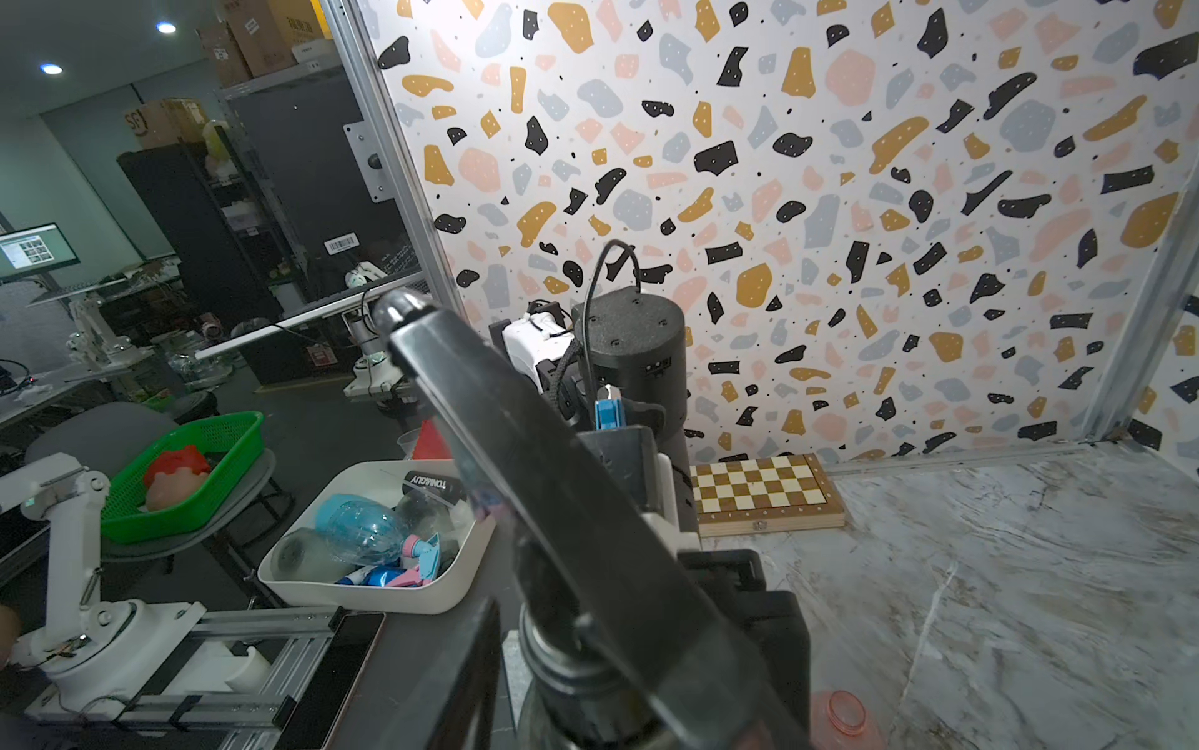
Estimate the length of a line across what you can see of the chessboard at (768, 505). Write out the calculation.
Physical span: about 11.6 cm
Endpoints: (765, 459), (770, 531)
Span in pixels = sqrt((770 - 765)^2 + (531 - 459)^2) = 72 px
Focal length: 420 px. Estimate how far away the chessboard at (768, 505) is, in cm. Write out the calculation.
Depth = focal length * physical span / span in pixels = 420 * 11.6 / 72 = 67.7 cm
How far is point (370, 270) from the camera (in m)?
0.763
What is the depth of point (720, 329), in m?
0.690
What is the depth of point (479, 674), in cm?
7.8
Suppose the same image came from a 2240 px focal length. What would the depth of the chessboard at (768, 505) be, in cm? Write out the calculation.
Depth = focal length * physical span / span in pixels = 2240 * 11.6 / 72 = 360.9 cm
